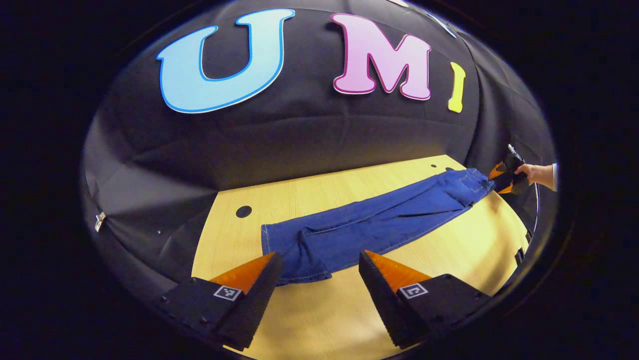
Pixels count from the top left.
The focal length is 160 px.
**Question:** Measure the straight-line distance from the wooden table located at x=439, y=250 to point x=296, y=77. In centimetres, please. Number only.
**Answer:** 55.9

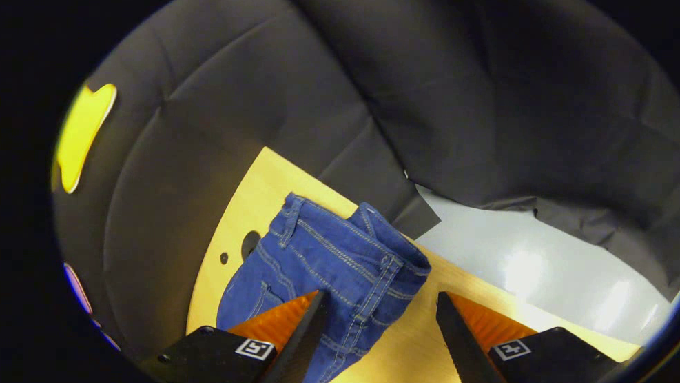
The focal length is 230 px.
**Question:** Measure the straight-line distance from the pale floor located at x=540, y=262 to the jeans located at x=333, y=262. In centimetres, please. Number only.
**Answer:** 103.0

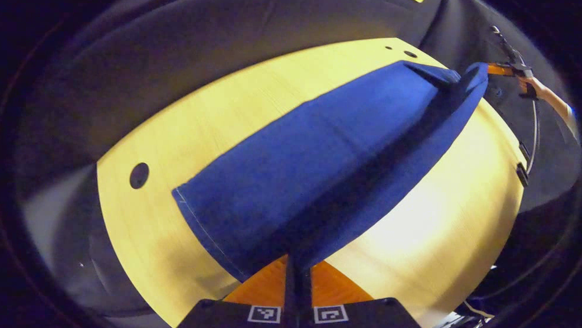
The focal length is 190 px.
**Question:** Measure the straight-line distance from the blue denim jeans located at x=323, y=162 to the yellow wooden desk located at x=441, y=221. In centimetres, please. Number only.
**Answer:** 22.8

